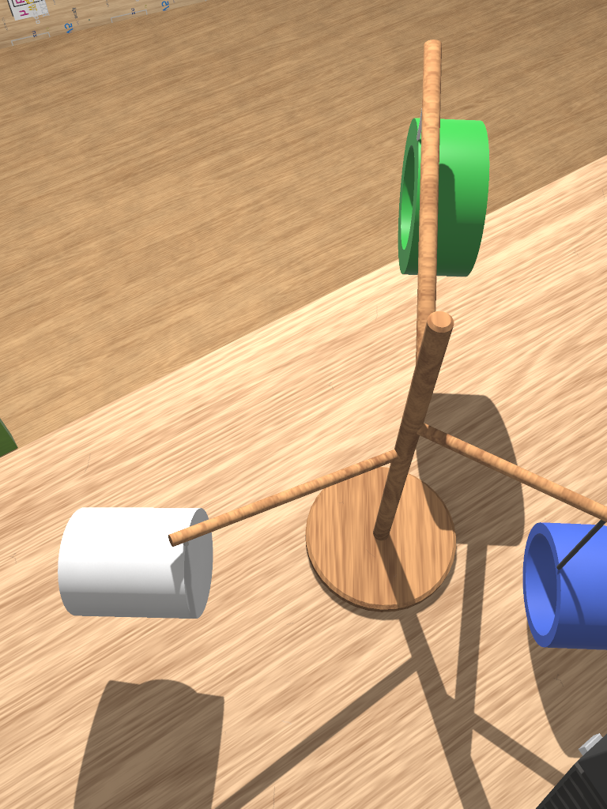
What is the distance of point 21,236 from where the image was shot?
1.833 metres

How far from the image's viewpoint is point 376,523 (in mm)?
633

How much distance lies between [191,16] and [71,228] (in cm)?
93.1

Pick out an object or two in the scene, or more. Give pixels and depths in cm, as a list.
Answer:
- mug (134, 563): 46.2 cm

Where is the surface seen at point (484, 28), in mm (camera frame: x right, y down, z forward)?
(562, -1165, 2297)

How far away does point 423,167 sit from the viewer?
448mm

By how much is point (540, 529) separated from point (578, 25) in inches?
89.11

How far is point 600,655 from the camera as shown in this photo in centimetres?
62.0

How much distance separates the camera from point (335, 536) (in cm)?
65.6

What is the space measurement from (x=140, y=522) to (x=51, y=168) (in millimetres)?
1729

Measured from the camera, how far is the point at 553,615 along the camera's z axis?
23.14 inches

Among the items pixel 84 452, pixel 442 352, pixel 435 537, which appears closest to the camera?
pixel 442 352

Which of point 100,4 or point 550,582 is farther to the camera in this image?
point 100,4

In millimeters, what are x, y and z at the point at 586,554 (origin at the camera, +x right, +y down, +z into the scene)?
(202, 107, 530)

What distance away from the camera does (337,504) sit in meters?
0.672

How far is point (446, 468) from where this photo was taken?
707mm

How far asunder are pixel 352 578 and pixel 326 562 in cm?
2.6

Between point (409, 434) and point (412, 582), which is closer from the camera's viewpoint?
point (409, 434)
